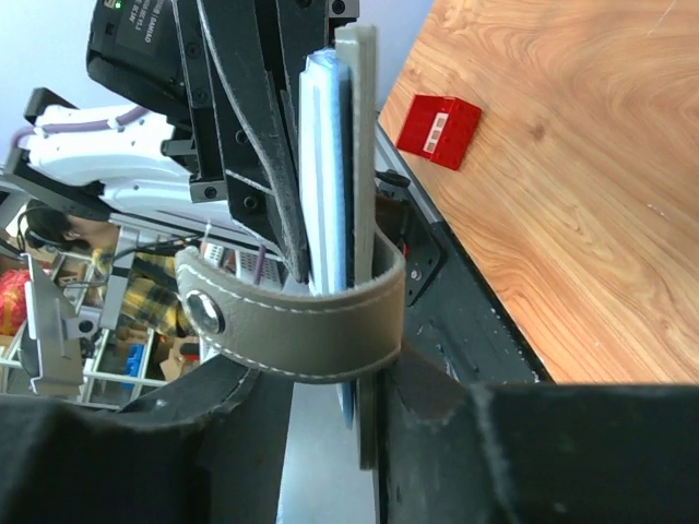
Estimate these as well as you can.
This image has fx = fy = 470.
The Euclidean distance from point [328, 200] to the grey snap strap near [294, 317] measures one inch.
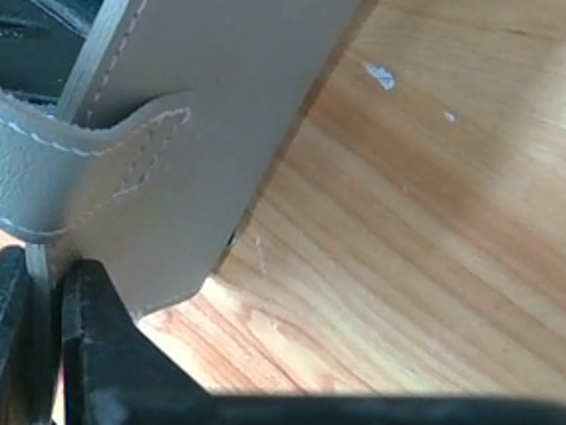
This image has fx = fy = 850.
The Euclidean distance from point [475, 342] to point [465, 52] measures two inches.
